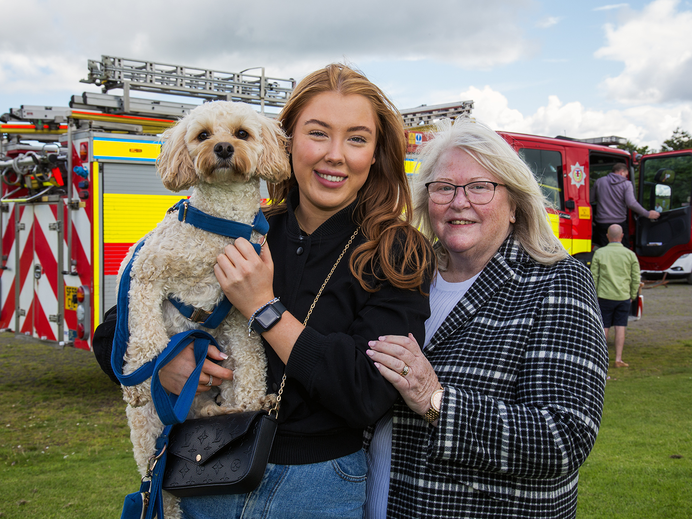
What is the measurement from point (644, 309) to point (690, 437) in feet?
31.8

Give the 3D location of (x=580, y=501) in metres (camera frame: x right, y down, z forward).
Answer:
(1.63, 1.69, 3.87)

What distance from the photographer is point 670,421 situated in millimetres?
5572

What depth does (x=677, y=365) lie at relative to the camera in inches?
319

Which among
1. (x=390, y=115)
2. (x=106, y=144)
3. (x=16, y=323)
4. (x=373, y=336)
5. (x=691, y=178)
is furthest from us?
(x=691, y=178)

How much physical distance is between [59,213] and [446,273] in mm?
5103

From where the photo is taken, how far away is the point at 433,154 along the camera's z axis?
232 centimetres

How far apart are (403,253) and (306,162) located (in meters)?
0.46

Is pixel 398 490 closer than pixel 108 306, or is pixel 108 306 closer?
pixel 398 490

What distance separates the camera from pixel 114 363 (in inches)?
75.7

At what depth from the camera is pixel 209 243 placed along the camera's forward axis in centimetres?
203

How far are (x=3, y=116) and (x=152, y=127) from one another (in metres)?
1.63

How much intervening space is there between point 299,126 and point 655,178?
882 centimetres

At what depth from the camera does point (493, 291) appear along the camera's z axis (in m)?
2.01

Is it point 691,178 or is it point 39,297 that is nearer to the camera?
point 39,297

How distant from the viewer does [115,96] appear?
5732 mm

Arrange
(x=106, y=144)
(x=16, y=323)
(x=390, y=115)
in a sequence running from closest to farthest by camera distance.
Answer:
(x=390, y=115)
(x=106, y=144)
(x=16, y=323)

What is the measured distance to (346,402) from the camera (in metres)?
1.56

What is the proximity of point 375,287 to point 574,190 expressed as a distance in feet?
22.9

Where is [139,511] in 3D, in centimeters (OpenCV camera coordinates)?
(-64, 78, 171)

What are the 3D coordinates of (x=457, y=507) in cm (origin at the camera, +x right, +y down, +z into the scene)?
(35, 79, 176)

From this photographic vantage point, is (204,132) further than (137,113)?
No

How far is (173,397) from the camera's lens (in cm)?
191
